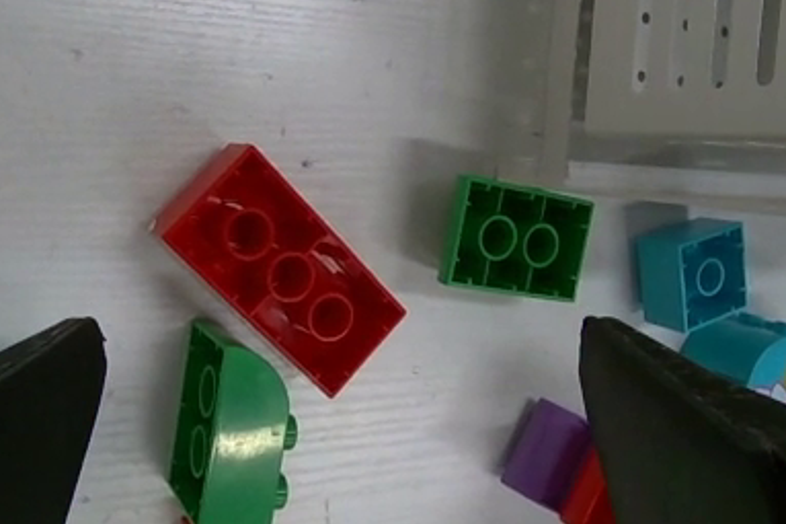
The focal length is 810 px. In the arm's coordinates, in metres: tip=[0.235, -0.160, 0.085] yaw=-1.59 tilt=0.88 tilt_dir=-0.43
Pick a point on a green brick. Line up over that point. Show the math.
Green brick: pixel (518, 237)
Going straight down, the gripper lands at: (240, 291)
Gap right in the image ≈ 0.085 m
Gap up in the image ≈ 0.011 m
Image right, in the arm's axes = (cos(yaw), sin(yaw)) = (cos(-1.59), sin(-1.59)) = (-0.019, -1.000)
Image up, in the arm's axes = (-sin(yaw), cos(yaw)) = (1.000, -0.019)
Move = gap right × image right + gap up × image up = 0.085 × (-0.019, -1.000) + 0.011 × (1.000, -0.019) = (0.009, -0.085) m
Goal = tip + move = (0.235, -0.160) + (0.009, -0.085) = (0.244, -0.245) m
Distance to move = √(0.009² + (-0.085)²) = 0.085 m
Lined up to begin with (within 0.02 m)? 0.085 ≥ 0.02, so no
